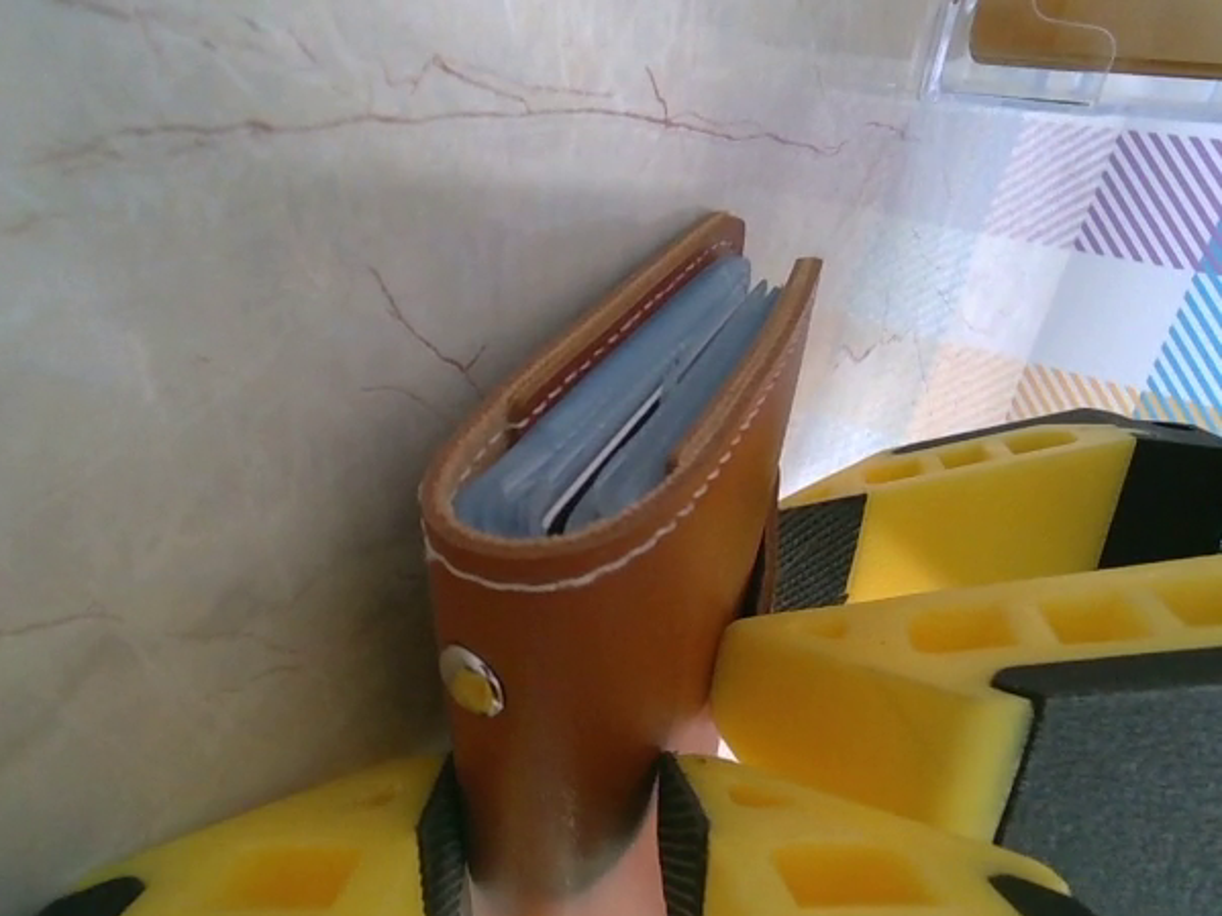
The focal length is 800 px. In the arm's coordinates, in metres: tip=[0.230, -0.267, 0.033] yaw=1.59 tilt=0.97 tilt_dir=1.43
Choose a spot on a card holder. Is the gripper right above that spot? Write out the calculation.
Card holder: pixel (611, 615)
Spot straight below the gripper: (564, 795)
Gap right in the image: about -0.004 m
Gap up in the image: about 0.035 m
Image right, in the arm's axes = (cos(yaw), sin(yaw)) = (cos(1.59), sin(1.59)) = (-0.019, 1.000)
Image up, in the arm's axes = (-sin(yaw), cos(yaw)) = (-1.000, -0.019)
Move = gap right * image right + gap up * image up = -0.004 * (-0.019, 1.000) + 0.035 * (-1.000, -0.019) = (-0.035, -0.005) m
Goal = tip + move = (0.230, -0.267) + (-0.035, -0.005) = (0.195, -0.272) m
Distance to move = sqrt((-0.035)^2 + (-0.005)^2) = 0.035 m
Lined up (within 0.02 m)? 0.035 >= 0.02, so no
